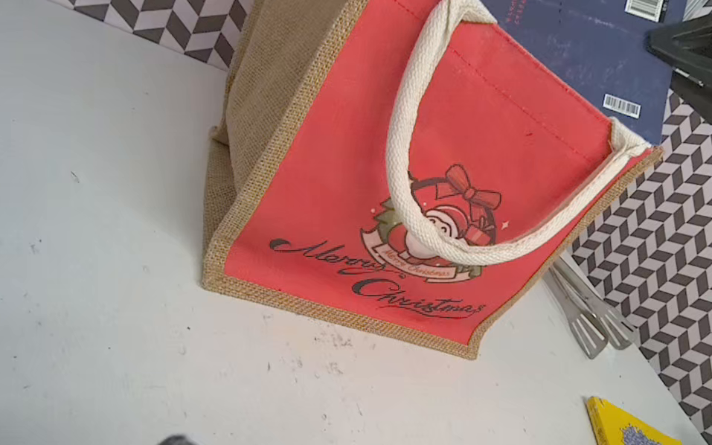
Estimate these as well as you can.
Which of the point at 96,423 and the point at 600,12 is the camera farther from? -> The point at 600,12 is the more distant one.
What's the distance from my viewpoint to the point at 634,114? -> Around 31.7 cm.
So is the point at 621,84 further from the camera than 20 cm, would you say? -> yes
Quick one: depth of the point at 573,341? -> About 64.6 cm.
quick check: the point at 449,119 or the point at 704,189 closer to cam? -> It's the point at 449,119.
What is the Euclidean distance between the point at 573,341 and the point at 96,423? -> Around 57.0 cm, point to point.
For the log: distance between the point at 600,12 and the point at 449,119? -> I'd say 12.8 cm.
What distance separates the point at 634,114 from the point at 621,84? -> Roughly 2.1 cm.
